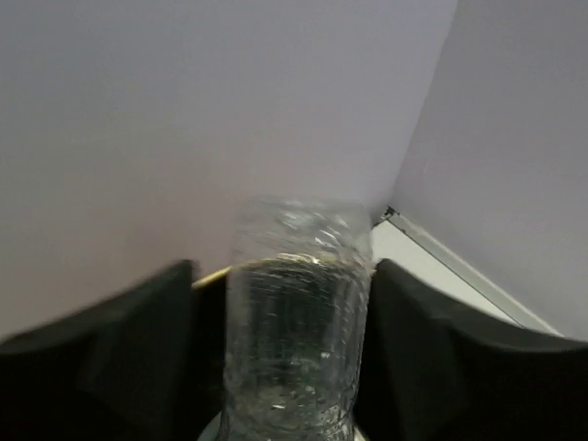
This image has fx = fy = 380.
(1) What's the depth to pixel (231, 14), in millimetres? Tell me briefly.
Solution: The z-distance from the camera to pixel (231, 14) is 261 mm.
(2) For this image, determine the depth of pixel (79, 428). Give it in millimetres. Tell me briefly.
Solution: In camera coordinates, pixel (79, 428) has a depth of 73 mm.
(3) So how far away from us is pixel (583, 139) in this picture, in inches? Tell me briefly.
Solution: In camera coordinates, pixel (583, 139) has a depth of 15.5 in.
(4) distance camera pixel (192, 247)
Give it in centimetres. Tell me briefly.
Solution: Measured from the camera, pixel (192, 247) is 39.0 cm away.
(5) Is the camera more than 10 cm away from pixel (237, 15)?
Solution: Yes.
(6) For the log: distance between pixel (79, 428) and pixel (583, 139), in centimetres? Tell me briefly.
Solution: A straight line from pixel (79, 428) to pixel (583, 139) would be 49.1 cm long.
